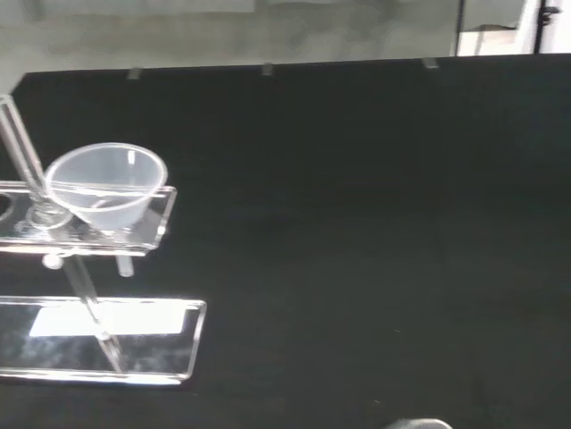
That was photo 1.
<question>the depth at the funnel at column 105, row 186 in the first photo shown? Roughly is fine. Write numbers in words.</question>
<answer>four hundred sixty-four millimetres</answer>
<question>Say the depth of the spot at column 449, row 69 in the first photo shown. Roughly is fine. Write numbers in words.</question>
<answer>nine hundred seventy-six millimetres</answer>
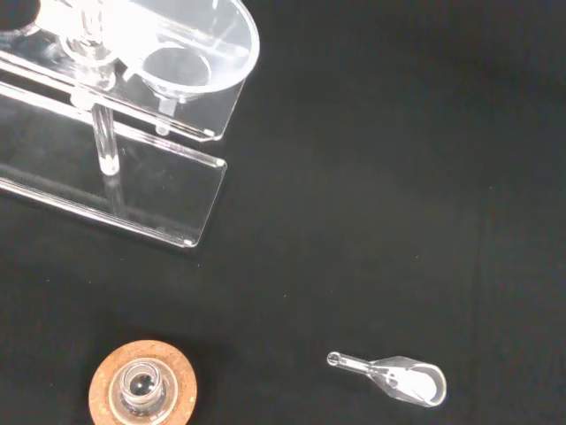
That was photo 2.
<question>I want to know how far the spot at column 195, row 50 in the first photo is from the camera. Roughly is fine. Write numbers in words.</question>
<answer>one thousand two hundred eighteen millimetres</answer>
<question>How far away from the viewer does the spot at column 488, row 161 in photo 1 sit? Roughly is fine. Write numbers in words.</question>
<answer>seven hundred seventy-six millimetres</answer>
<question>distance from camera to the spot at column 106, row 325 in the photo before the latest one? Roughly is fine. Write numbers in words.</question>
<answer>five hundred sixty-five millimetres</answer>
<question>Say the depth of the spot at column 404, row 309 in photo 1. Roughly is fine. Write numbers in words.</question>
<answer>five hundred ninety-two millimetres</answer>
